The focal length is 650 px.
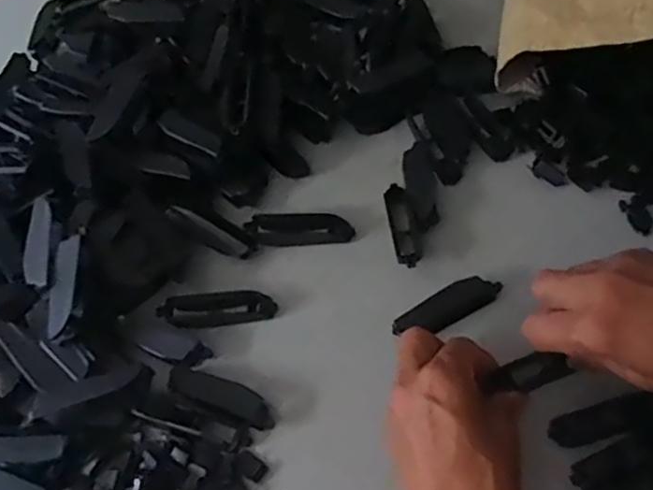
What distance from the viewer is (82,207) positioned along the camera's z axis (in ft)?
1.525

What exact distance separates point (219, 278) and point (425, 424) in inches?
7.98

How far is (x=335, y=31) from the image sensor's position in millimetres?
572

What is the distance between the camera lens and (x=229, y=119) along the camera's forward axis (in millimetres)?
487

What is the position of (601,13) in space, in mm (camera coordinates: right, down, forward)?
(194, -164, 448)

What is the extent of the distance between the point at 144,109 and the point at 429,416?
0.312 metres

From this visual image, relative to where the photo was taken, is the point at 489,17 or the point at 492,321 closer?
the point at 492,321

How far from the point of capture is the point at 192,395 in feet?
1.344

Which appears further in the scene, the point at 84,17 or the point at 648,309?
the point at 84,17

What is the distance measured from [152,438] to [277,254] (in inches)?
5.78

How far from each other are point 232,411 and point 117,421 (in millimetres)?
71

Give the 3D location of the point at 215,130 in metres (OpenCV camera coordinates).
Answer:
(-0.081, -0.085, 0.496)

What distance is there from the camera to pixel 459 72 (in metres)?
0.523

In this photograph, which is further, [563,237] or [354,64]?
[354,64]

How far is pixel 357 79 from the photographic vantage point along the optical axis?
1.689 ft

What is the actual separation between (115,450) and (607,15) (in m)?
0.437

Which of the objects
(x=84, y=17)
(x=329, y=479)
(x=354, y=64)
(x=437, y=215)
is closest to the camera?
(x=329, y=479)

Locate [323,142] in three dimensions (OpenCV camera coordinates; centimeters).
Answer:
(-0.2, -8.2, 52.7)

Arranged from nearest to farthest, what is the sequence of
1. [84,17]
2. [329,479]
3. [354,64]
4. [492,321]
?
[329,479]
[492,321]
[354,64]
[84,17]

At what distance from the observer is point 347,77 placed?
1.702ft

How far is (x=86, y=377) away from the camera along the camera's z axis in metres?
0.414

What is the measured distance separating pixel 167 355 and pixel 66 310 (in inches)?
2.60

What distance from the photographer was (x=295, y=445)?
1.297 ft
